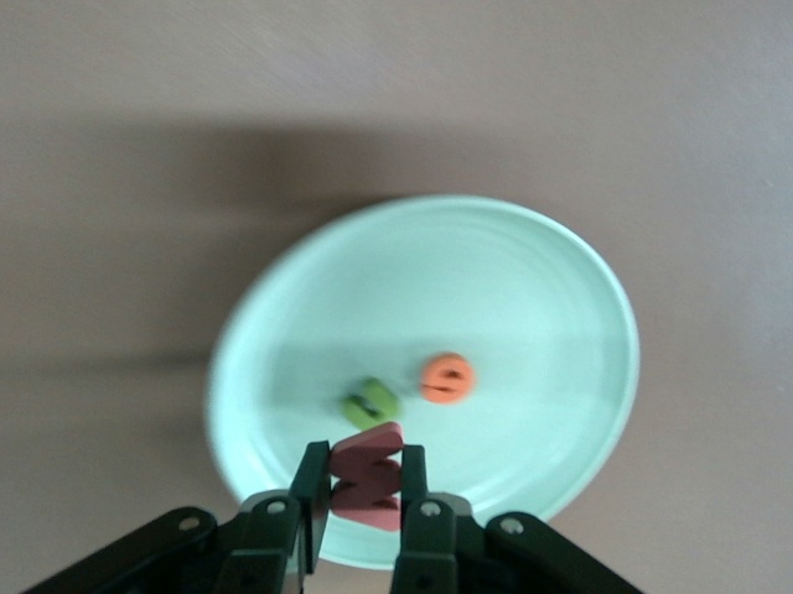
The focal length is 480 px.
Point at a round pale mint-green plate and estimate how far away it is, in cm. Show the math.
Position in the image: (405, 281)
Endpoints: (222, 336), (637, 374)
Apparent size = sqrt((637 - 222)**2 + (374 - 336)**2) = 417 px
True size ~ 19.2 cm
Depth = focal length * true size / apparent size = 480 * 19.2 / 417 = 22.1 cm
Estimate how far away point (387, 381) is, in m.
0.237
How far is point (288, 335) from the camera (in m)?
0.215
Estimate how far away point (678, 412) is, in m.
0.283
